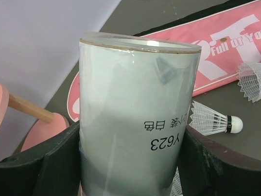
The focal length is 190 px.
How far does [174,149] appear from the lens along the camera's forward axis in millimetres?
100

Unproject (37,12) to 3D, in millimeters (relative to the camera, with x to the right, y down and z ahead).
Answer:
(-276, -254, 556)

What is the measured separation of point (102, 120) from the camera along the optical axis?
0.085 m

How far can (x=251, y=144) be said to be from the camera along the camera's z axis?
28.1 centimetres

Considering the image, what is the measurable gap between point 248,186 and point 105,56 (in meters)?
0.064

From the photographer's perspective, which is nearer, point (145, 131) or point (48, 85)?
point (145, 131)

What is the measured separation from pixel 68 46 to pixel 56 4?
0.432ft

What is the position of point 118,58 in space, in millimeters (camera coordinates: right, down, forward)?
(-4, -15, 72)

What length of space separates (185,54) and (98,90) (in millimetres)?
39

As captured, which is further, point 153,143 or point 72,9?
point 72,9

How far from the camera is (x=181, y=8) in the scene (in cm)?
49.5

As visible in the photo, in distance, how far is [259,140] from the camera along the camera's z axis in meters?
0.279

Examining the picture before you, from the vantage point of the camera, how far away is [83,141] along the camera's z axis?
4.04 inches

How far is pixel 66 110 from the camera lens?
55.7 centimetres

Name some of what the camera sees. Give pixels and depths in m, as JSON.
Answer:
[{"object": "long white tube", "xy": [136, 104], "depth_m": 0.079}, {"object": "pink bag", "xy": [223, 36], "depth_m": 0.365}]

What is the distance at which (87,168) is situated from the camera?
10.4 centimetres

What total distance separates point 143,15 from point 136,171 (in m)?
0.556

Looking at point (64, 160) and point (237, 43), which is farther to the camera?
point (237, 43)
